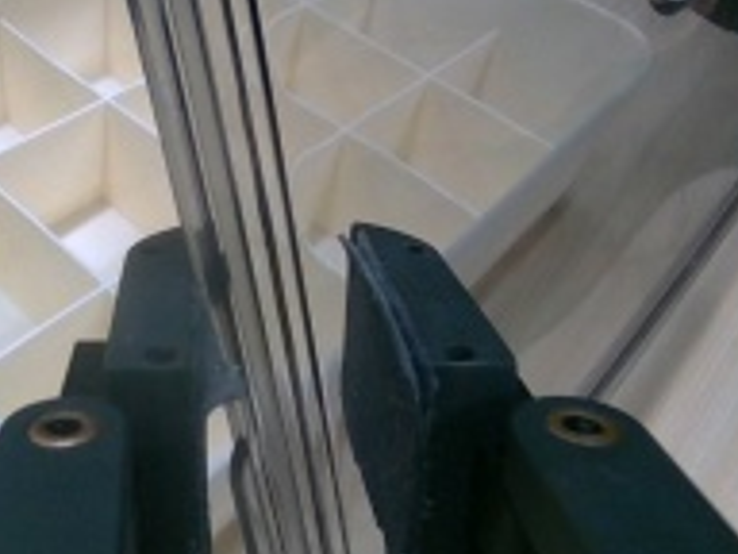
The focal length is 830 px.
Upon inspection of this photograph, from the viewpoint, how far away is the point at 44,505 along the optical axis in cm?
5.8

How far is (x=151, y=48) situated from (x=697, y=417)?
0.298m

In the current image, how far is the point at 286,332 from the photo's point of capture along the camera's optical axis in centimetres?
8.7

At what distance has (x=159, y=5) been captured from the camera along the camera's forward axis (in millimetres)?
70

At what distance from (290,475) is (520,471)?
0.031 m

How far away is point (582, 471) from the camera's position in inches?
2.79

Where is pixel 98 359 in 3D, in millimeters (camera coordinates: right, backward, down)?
(-27, -81, 8)

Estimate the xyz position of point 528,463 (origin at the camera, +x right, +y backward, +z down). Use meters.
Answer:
(0.012, -0.073, 0.015)

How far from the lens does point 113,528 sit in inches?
2.24

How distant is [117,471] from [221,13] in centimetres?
4.0

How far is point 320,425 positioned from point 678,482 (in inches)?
1.51

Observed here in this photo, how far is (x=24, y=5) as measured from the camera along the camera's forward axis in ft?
0.979

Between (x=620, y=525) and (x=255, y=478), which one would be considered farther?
(x=255, y=478)

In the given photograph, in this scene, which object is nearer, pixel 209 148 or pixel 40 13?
pixel 209 148

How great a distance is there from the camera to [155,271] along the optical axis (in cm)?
9.3

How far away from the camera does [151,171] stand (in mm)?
279

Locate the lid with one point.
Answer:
(536, 71)

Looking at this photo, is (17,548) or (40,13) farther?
(40,13)
